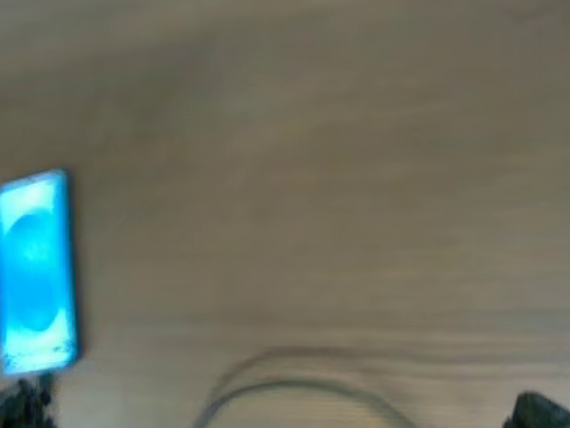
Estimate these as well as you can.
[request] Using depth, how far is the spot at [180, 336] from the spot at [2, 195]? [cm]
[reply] 21.0
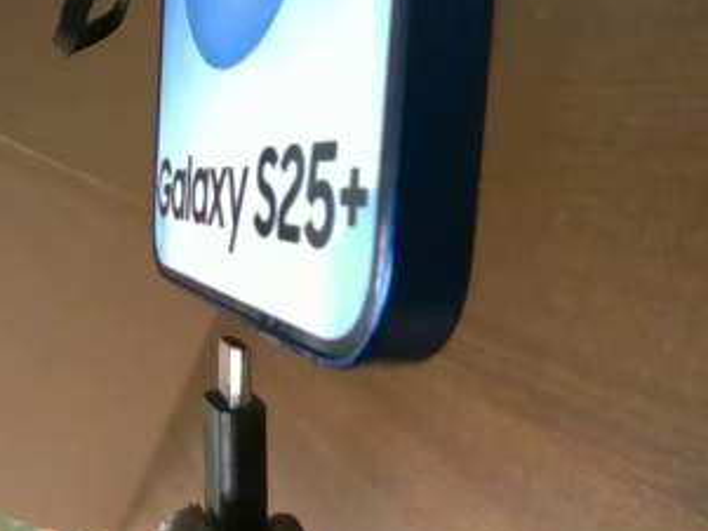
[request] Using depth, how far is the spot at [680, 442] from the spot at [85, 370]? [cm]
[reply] 68.8
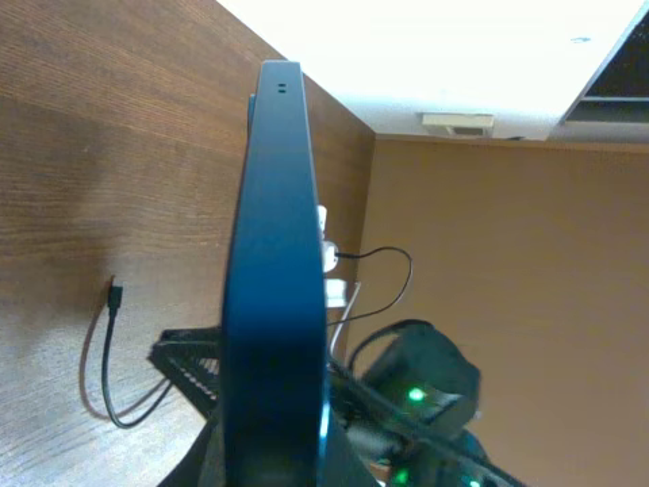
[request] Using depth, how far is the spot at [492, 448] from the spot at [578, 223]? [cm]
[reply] 51.3
